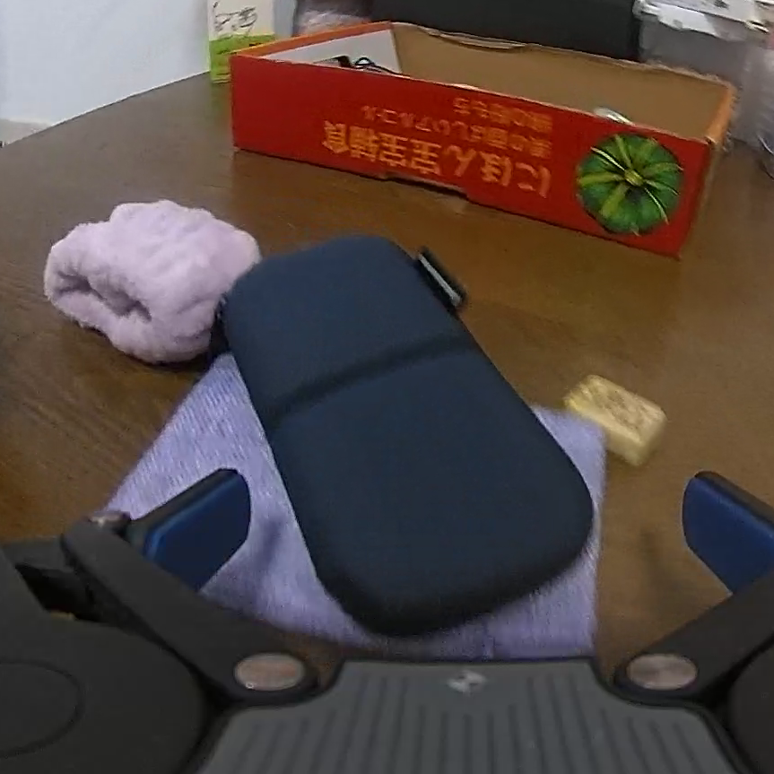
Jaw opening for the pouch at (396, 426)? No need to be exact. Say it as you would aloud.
Seven centimetres.
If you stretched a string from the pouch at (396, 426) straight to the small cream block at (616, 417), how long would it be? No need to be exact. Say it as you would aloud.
Nine centimetres.
